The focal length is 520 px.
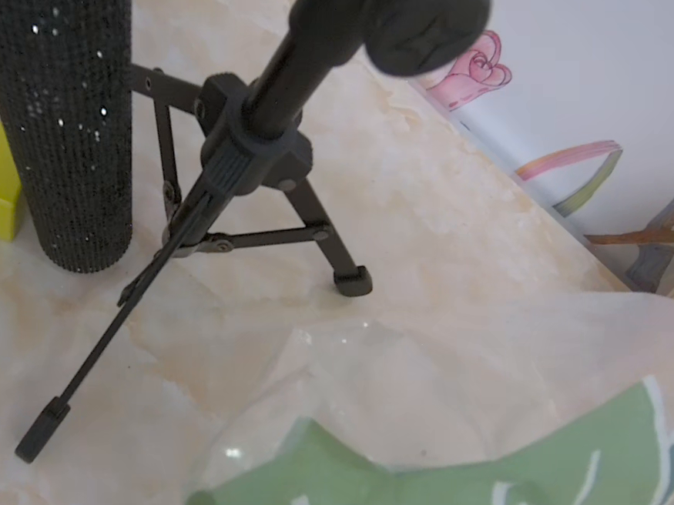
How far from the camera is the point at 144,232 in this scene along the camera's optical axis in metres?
0.220

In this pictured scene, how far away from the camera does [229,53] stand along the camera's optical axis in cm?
29.2

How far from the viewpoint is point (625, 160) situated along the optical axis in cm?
40.0

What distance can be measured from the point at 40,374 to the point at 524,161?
358mm

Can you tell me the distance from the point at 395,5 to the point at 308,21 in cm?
3.2

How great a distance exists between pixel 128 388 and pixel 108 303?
0.034 meters

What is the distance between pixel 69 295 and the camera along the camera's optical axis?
0.190m

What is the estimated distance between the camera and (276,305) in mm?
246

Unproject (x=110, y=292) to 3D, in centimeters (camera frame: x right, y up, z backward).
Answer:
(-9.4, -1.5, -20.1)

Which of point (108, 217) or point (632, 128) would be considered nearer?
point (108, 217)

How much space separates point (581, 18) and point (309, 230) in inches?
9.07

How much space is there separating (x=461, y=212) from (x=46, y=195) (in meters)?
0.254

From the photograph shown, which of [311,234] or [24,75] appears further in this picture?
[311,234]

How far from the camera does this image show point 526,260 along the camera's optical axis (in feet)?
1.191

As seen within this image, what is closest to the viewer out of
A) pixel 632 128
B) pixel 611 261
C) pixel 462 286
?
pixel 462 286

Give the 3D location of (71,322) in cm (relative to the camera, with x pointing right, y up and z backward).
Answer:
(-10.5, -2.5, -18.7)

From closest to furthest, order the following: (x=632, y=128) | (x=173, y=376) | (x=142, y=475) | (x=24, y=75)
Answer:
(x=24, y=75)
(x=142, y=475)
(x=173, y=376)
(x=632, y=128)

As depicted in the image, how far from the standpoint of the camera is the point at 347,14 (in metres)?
0.118

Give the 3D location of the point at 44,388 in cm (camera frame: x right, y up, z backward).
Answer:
(-10.9, -4.7, -17.1)

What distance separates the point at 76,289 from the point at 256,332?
8.2 centimetres

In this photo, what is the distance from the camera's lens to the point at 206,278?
0.754ft

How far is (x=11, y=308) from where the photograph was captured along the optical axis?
175mm

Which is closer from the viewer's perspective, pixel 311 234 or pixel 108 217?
pixel 108 217
